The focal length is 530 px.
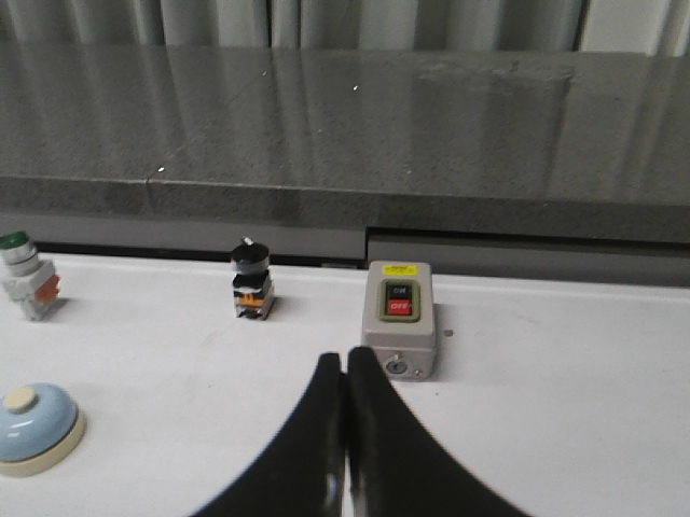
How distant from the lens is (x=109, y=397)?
16.60 inches

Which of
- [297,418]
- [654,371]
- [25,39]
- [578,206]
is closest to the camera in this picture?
[297,418]

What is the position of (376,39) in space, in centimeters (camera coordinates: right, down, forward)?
(7.1, -41.5, 107.1)

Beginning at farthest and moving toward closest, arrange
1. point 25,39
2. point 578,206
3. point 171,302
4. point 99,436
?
point 25,39 > point 171,302 > point 578,206 > point 99,436

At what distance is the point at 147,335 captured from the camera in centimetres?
48.3

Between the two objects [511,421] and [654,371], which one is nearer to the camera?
[511,421]

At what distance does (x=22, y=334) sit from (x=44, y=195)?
0.15m

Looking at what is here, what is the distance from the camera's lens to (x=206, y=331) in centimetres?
48.8

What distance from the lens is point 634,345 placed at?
46.7 centimetres

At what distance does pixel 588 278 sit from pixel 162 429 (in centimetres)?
42.9

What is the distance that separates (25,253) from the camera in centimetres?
47.4

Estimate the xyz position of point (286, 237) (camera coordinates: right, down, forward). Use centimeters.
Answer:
(-5.9, -0.9, 56.5)

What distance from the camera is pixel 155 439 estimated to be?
0.39 m

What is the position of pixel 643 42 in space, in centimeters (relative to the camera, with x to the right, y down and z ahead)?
(54.8, -37.0, 97.4)

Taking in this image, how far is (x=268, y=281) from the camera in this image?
497 mm

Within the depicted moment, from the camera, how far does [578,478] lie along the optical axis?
1.171ft

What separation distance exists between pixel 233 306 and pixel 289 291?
0.189 feet

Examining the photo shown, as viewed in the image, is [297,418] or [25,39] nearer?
[297,418]

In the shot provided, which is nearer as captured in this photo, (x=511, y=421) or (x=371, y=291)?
(x=511, y=421)

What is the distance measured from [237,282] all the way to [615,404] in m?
0.32

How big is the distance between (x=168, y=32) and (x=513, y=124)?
2.443ft

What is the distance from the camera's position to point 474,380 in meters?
0.43

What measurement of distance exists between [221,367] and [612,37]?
36.81 inches
